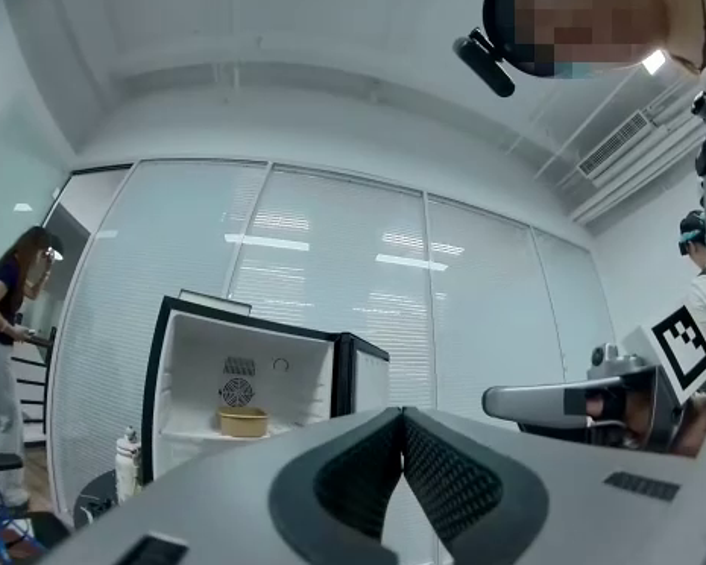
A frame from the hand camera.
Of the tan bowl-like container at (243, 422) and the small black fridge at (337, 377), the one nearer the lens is the tan bowl-like container.
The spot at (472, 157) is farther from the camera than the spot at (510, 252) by 0.37 meters.
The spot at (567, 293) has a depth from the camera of 1.46 meters.
